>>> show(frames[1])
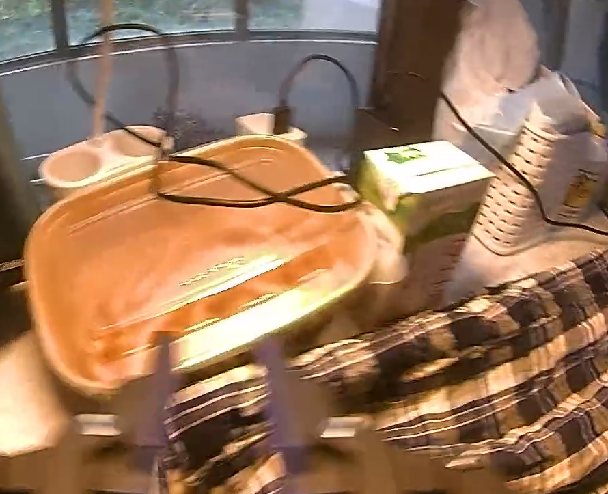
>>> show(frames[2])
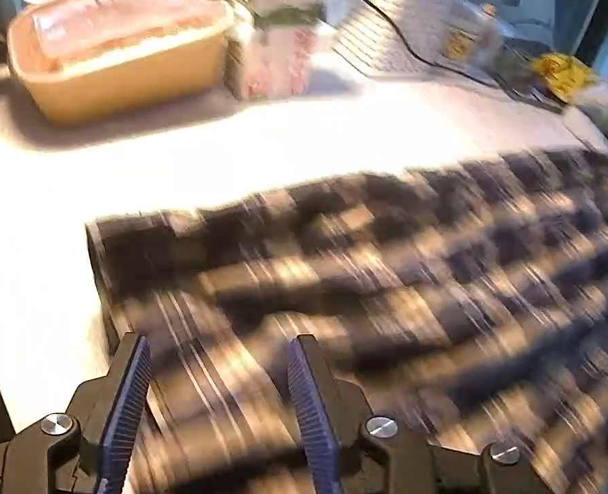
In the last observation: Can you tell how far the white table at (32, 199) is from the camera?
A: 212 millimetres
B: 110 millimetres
A: 212 millimetres
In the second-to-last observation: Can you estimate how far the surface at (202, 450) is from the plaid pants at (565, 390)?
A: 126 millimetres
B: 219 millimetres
B: 219 millimetres
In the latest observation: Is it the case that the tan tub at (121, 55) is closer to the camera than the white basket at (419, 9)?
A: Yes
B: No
A: Yes
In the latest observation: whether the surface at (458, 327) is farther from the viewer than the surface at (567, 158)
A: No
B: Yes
A: No
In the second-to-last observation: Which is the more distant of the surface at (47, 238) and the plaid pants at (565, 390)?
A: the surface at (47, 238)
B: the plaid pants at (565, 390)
B: the plaid pants at (565, 390)
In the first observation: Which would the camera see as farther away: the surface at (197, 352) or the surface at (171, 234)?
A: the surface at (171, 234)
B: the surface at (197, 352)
A: the surface at (171, 234)
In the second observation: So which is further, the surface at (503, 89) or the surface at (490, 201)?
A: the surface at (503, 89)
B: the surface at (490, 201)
A: the surface at (503, 89)
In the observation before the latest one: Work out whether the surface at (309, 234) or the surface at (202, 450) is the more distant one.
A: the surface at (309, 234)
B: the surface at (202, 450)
A: the surface at (309, 234)
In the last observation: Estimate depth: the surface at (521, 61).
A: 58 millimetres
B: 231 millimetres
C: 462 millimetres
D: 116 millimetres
C: 462 millimetres
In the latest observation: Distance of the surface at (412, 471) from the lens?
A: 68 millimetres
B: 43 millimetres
A: 68 millimetres
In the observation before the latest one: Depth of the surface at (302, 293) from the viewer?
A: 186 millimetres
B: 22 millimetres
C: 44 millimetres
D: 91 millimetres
A: 186 millimetres
